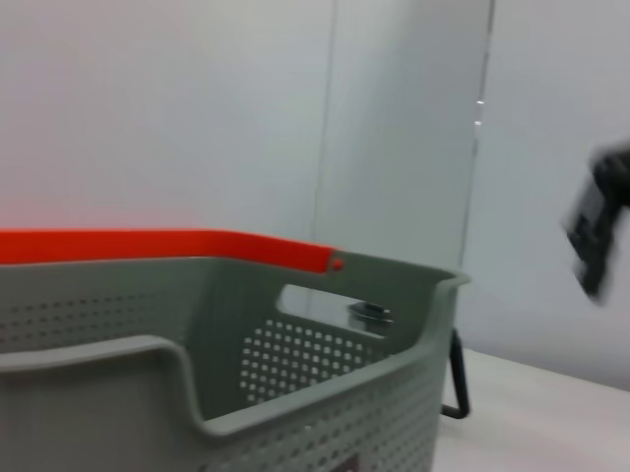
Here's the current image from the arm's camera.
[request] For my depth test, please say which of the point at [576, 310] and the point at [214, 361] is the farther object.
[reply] point at [576, 310]
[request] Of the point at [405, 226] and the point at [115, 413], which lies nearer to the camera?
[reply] point at [115, 413]
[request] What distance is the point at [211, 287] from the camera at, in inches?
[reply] 21.1
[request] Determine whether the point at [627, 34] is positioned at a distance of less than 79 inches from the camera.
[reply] yes
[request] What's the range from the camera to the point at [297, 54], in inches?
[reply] 25.0
